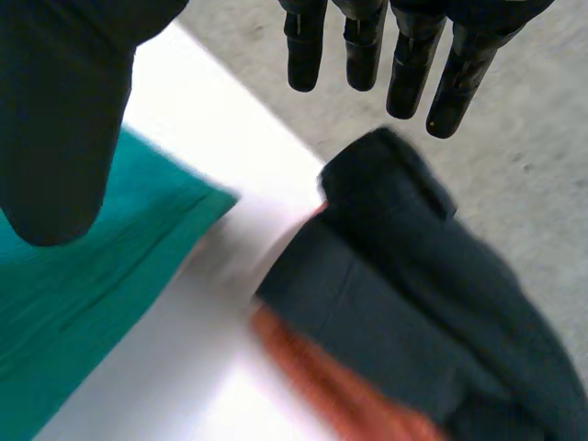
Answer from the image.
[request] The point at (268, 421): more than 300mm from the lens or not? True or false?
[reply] false
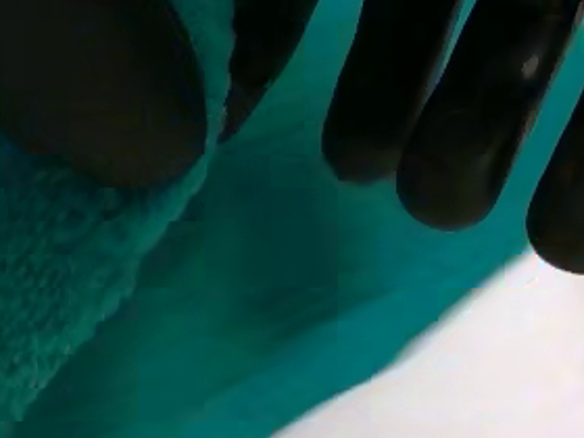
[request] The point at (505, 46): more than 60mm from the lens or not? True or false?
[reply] true
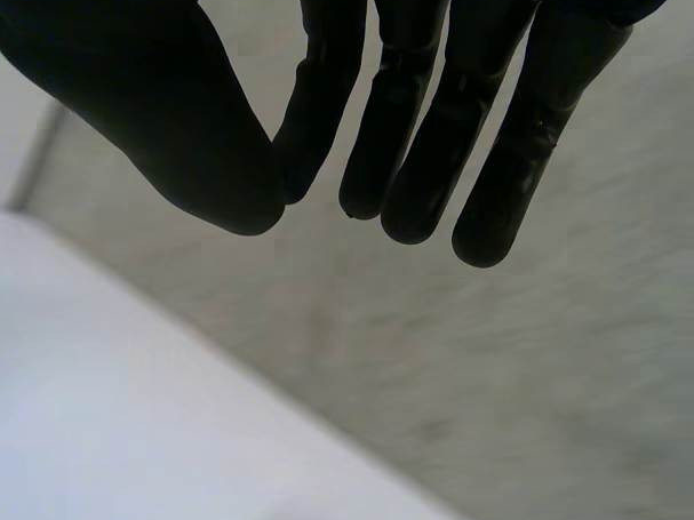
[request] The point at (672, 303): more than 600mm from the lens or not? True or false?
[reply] false
